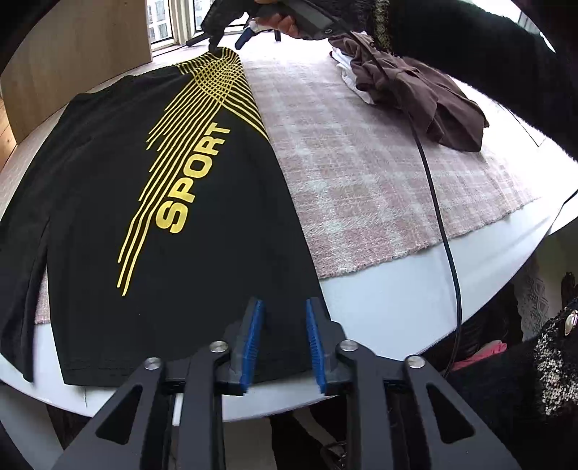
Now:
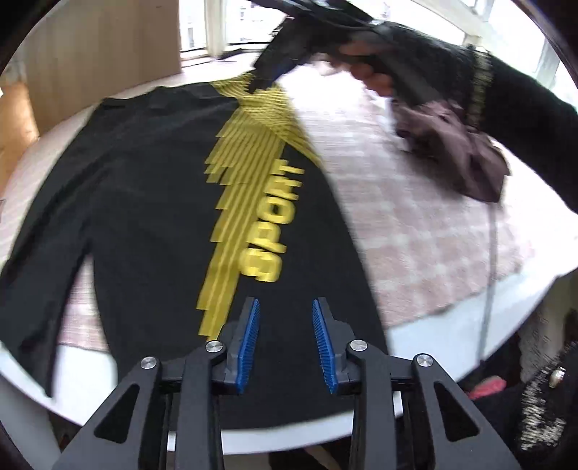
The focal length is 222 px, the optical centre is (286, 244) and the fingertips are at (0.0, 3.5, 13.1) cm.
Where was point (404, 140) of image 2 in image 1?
[366, 93]
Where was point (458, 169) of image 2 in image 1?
[427, 116]
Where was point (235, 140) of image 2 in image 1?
[179, 110]
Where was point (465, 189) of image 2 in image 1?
[440, 137]
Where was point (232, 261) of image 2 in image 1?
[151, 215]
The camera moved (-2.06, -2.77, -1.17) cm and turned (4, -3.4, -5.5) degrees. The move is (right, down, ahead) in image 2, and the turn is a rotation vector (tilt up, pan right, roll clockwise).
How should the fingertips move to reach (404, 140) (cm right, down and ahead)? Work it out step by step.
Same point in image 1: (366, 93)
Lens distortion: too large to triangulate
Depth by eye: about 23.1 cm
Right of the camera: about 14.9 cm
Down from the camera: about -13.2 cm
From the fingertips = (right, down, depth) - fingertips = (14.9, -13.2, 23.1) - (0.0, 3.5, 13.1) = (14.9, -16.7, 10.0) cm
If I closed now, would that point be between the fingertips? no
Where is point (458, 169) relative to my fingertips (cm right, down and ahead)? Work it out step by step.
Same point in image 1: (427, 116)
Lens distortion: too large to triangulate
Depth by eye: about 19.2 cm
Right of the camera: about 20.2 cm
Down from the camera: about -8.9 cm
From the fingertips = (right, down, depth) - fingertips = (20.2, -8.9, 19.2) - (0.0, 3.5, 13.1) = (20.2, -12.4, 6.1) cm
If I closed now, would that point be between the fingertips? no
